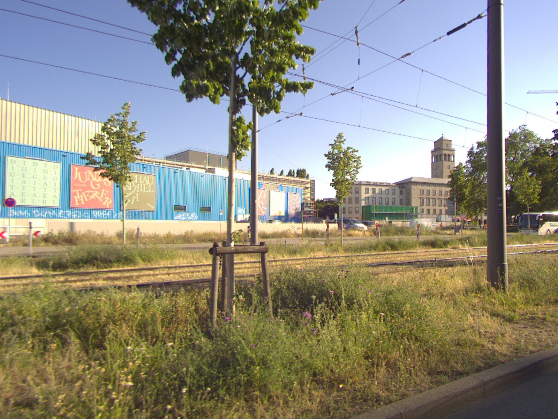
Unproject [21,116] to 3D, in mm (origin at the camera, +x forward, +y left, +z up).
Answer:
(49979, 36087, 12579)

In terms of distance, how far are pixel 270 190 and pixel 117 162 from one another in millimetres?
48475

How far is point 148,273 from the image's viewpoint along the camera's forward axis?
31.7 ft

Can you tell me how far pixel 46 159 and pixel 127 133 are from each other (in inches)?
1024

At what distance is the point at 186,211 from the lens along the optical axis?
47.9 metres

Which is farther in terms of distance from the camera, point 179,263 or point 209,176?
point 209,176

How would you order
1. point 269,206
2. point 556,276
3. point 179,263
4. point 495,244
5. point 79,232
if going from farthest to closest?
point 269,206 > point 79,232 > point 179,263 > point 556,276 > point 495,244

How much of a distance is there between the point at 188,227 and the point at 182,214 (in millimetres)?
18185

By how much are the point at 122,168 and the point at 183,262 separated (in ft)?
15.5

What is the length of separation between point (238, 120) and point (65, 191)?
38473 millimetres

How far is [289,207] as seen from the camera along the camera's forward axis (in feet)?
219

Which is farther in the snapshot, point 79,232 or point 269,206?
point 269,206

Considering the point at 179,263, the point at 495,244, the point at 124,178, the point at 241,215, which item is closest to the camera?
the point at 495,244

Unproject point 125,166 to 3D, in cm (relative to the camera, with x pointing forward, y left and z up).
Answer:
(1430, 625, 168)

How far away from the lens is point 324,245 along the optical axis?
60.0 ft

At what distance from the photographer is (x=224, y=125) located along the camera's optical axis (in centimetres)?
414

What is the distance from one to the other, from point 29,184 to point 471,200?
266ft

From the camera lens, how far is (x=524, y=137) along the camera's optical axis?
71981 millimetres

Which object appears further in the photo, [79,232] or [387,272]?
[79,232]

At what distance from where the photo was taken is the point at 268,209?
61695 millimetres

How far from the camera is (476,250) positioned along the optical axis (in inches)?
662

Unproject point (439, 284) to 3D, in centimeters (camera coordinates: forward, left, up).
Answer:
(729, -348, -155)

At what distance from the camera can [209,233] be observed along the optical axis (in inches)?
1124
